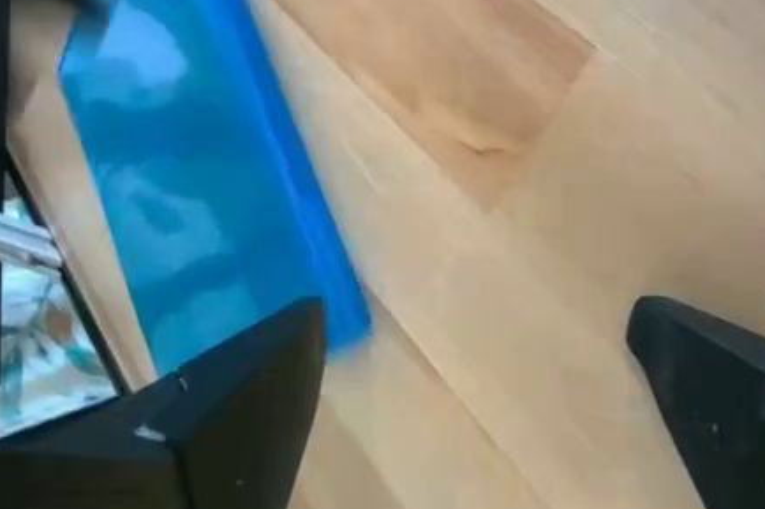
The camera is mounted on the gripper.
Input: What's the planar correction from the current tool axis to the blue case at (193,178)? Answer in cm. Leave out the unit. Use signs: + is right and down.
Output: -8.8, -1.0
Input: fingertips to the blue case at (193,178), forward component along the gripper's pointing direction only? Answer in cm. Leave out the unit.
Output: 7.4
